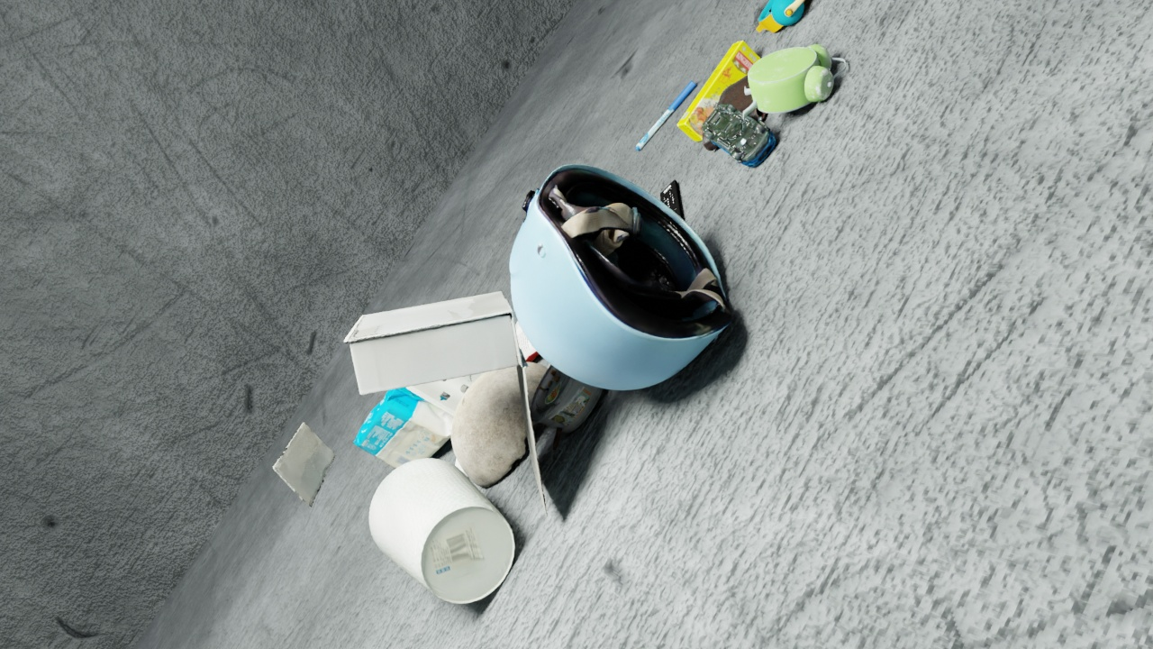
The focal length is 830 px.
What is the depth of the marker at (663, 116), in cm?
136.5
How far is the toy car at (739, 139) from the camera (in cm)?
100.4
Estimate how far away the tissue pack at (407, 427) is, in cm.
128.8
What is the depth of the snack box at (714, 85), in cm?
117.4
